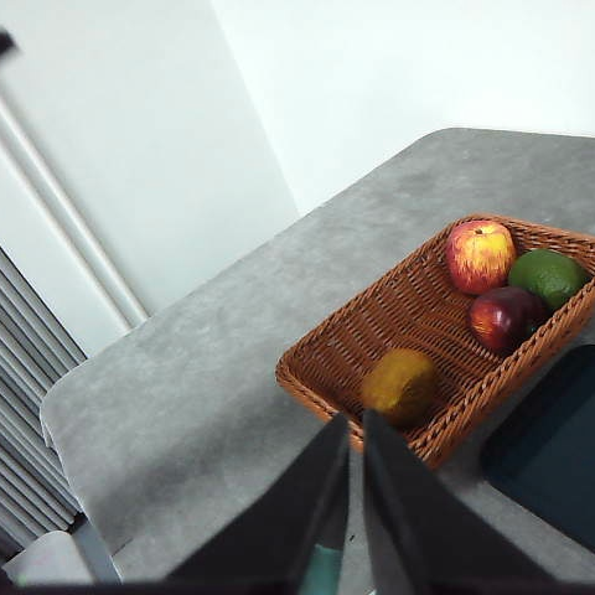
<question>Pretend the robot grabs the wicker basket at x=356, y=336 and brings it to the dark red fruit at x=505, y=317. Does the gripper carry it left or right in the frame? Format: JSON</question>
<answer>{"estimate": "right"}</answer>
<question>From the camera's view, to reach the wicker basket at x=356, y=336, which way must the green fruit at x=550, y=277 travel horizontally? Format: JSON</question>
<answer>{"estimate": "left"}</answer>
<question>With the red-yellow apple as the reference, is the wicker basket at x=356, y=336 to its left or right in the image? Format: JSON</question>
<answer>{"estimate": "left"}</answer>
